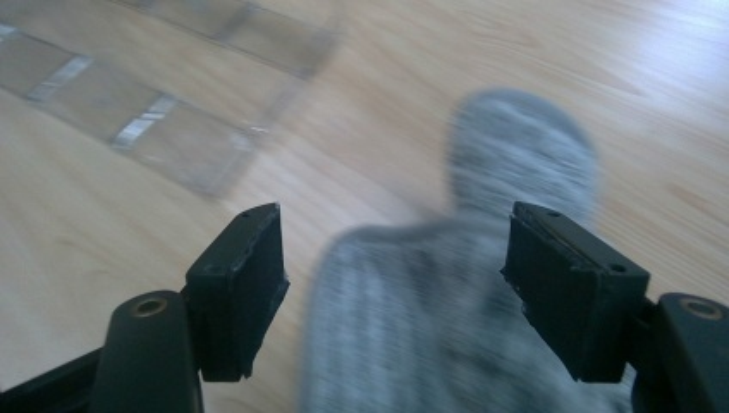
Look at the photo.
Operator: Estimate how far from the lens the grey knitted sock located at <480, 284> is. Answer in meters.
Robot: 0.182m
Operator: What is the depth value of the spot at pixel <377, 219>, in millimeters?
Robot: 201mm
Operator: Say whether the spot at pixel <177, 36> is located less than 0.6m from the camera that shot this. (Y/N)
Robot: Y
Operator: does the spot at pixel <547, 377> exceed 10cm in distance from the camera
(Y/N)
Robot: Y
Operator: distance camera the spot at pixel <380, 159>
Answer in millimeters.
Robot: 217mm
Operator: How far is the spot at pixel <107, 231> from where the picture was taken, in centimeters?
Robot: 20.6cm
